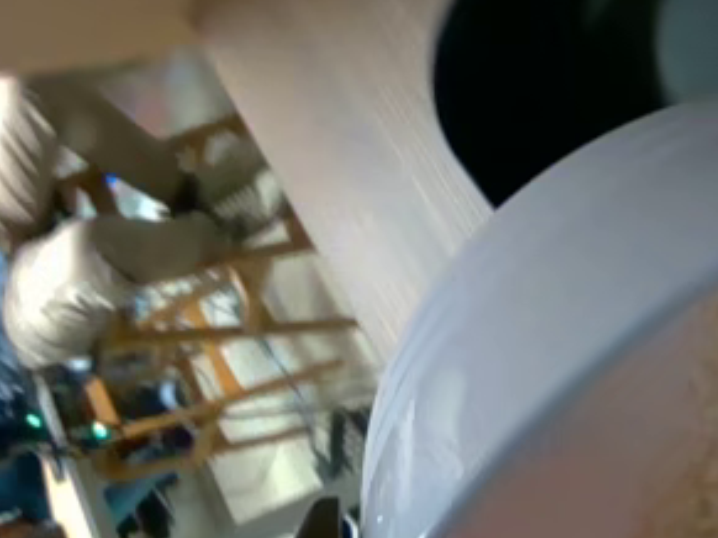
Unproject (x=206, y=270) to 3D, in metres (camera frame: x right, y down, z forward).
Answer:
(-0.268, 0.002, 1.418)

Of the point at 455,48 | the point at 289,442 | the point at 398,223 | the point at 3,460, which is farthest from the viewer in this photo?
the point at 289,442

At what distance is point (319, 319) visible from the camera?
1.855 metres

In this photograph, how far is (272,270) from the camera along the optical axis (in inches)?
71.09

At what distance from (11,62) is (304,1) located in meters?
0.174

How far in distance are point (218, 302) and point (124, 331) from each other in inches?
11.38

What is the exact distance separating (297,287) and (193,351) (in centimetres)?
35.4

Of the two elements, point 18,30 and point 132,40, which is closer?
point 18,30

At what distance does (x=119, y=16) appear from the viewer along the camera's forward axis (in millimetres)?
417

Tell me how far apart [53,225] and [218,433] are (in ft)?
3.050

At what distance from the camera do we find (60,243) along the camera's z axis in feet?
4.000

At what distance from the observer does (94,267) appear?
119.5 centimetres

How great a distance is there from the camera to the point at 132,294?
125.4 centimetres

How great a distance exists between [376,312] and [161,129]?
151.5 centimetres

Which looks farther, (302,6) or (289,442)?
(289,442)

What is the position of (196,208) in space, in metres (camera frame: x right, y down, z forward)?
(-0.304, -0.114, 1.507)

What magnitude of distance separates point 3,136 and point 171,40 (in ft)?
3.279

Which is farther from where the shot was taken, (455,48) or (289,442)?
(289,442)

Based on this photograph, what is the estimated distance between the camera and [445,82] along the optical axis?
0.842ft

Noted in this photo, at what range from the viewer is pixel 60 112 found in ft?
4.423

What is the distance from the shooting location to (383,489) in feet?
0.271

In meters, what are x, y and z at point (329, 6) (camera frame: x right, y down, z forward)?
(-0.012, -0.104, 0.316)

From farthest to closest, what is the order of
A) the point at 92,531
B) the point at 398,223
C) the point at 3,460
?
the point at 3,460, the point at 92,531, the point at 398,223
